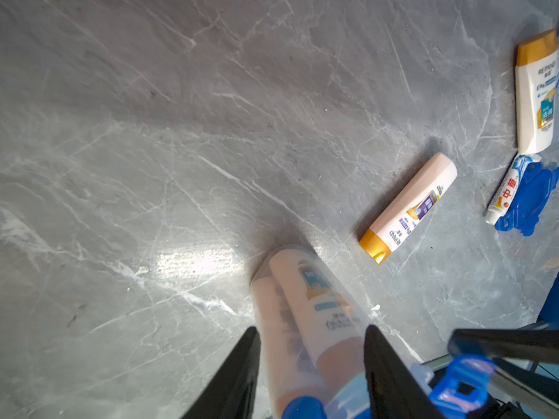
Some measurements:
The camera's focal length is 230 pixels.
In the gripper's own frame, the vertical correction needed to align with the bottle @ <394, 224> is 3.0 cm down.
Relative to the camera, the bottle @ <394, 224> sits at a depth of 22.8 cm.
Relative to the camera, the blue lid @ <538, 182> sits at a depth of 33.0 cm.
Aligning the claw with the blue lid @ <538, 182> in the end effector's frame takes 31.7 cm to the right and 3.3 cm down.
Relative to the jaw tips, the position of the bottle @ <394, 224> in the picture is higher.
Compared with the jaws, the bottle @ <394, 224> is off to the right.
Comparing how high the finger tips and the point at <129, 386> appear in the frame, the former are higher.
